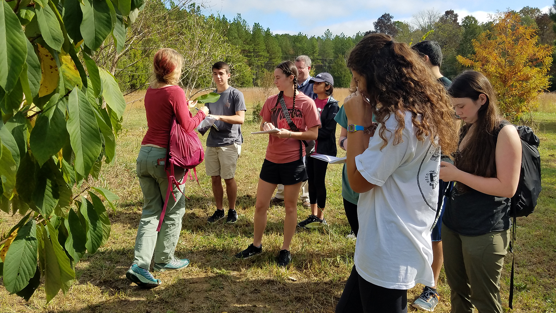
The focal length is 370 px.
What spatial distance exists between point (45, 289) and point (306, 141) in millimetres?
2914

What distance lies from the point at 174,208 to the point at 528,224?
4.63 m

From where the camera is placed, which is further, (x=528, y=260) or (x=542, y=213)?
(x=542, y=213)

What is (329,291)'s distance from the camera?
3.35 m

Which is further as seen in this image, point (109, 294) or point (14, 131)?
point (109, 294)

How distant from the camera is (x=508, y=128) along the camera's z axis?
2139 mm

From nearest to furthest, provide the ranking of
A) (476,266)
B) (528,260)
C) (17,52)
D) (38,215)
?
(17,52), (38,215), (476,266), (528,260)

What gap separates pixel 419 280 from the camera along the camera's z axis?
67.1 inches

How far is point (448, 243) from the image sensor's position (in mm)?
2420

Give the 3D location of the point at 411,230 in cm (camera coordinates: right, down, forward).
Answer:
(59, 33, 163)

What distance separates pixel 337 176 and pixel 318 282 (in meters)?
3.95

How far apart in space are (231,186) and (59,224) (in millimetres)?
3598

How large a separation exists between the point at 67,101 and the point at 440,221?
110 inches

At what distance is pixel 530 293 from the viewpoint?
3342 mm

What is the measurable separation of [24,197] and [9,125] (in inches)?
9.5

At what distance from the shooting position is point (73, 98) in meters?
1.02

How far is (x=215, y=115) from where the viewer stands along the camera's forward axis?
4.88 meters

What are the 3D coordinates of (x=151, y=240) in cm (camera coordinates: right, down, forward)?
(-114, 75, 332)

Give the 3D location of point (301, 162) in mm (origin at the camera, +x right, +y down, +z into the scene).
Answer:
(231, 65, 3676)

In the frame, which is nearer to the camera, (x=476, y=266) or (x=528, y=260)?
(x=476, y=266)

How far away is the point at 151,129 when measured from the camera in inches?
129

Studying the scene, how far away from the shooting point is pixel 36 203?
1.11m

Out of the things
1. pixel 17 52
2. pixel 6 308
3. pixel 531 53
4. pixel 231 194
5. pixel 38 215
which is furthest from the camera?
pixel 531 53
